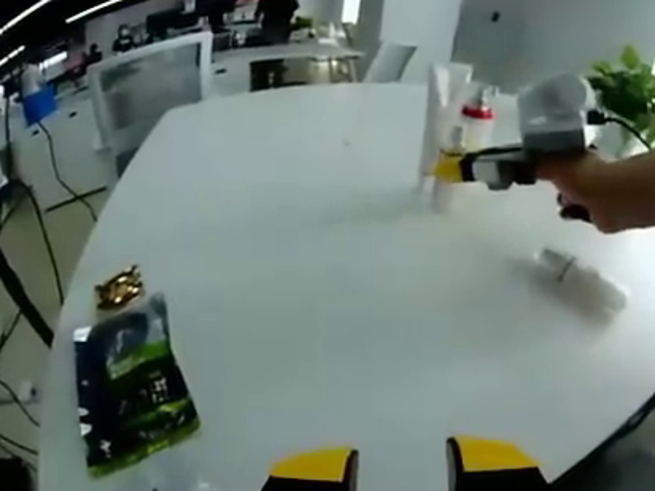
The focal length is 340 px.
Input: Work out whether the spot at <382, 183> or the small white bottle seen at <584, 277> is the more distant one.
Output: spot at <382, 183>
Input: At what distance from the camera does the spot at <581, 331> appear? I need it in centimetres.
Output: 25.0
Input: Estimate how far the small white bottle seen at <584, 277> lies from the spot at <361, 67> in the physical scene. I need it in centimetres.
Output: 278.7
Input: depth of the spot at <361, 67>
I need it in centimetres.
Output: 259.4
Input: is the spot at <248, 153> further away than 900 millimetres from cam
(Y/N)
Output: N
